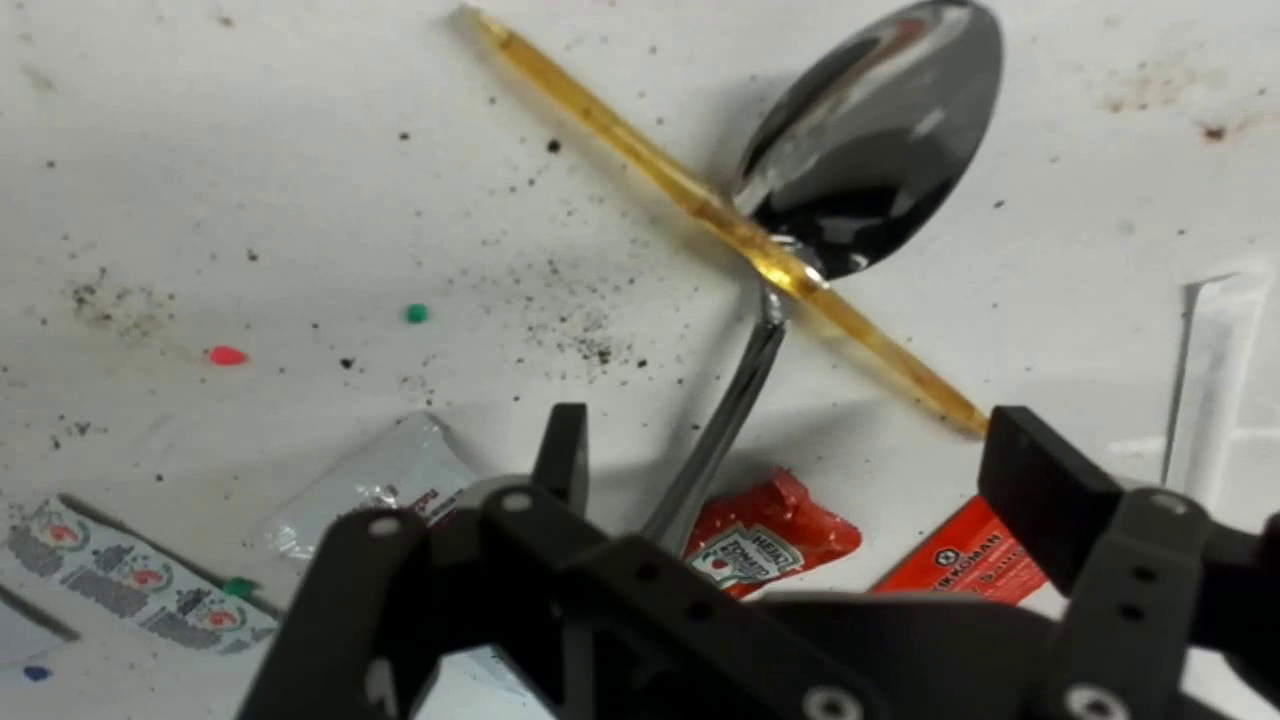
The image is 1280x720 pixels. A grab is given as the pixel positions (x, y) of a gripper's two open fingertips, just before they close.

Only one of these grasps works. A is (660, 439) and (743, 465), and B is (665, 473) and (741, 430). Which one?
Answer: A

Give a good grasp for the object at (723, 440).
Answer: [[661, 417], [766, 453]]

